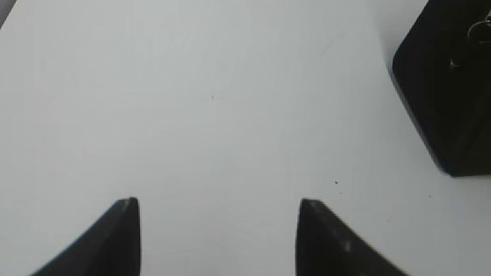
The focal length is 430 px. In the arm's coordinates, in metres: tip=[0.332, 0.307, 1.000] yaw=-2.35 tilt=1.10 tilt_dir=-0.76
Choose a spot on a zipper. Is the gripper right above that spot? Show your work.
Zipper: at (480, 27)
Spot straight below the gripper: below the image
Offset right in the image ≈ 0.215 m
Offset up in the image ≈ 0.241 m
Image right, in the arm's axes = (cos(yaw), sin(yaw)) = (cos(-2.35), sin(-2.35)) = (-0.703, -0.711)
Image up, in the arm's axes = (-sin(yaw), cos(yaw)) = (0.711, -0.703)
Move = offset right * image right + offset up * image up = 0.215 * (-0.703, -0.711) + 0.241 * (0.711, -0.703) = (0.020, -0.322) m
New position = tip + move = (0.332, 0.307) + (0.020, -0.322) = (0.352, -0.015) m
Distance to move = sqrt(0.020^2 + (-0.322)^2) = 0.323 m
Lined up (within 0.02 m)? 0.323 >= 0.02, so no
